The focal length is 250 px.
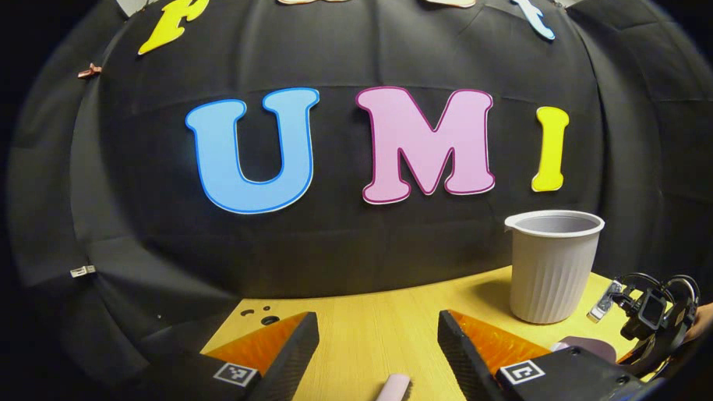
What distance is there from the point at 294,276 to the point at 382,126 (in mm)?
500

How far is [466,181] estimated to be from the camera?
60.7 centimetres

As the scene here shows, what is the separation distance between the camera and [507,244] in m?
0.653

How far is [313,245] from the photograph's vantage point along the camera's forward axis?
2.052 feet

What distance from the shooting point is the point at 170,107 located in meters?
0.500

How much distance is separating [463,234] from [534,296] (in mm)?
284

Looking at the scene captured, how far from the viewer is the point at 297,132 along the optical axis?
1.793 feet

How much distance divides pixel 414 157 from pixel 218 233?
0.563 meters

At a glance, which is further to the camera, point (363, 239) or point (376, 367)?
point (363, 239)

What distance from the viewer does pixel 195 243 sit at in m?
0.605

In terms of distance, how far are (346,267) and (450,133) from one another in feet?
1.580

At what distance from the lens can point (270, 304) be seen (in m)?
0.685

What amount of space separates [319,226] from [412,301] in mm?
362

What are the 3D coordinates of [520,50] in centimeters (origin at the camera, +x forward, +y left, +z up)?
(52.4, -50.9, 54.8)

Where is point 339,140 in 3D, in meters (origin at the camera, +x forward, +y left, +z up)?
(0.568, 0.041, 0.158)

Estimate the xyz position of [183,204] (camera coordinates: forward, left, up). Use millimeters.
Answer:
(572, 481, -10)

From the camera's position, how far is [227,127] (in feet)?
1.729

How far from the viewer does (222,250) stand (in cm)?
61.7

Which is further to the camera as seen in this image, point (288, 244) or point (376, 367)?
point (288, 244)

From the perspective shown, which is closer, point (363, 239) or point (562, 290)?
point (562, 290)

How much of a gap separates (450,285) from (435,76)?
0.683 meters
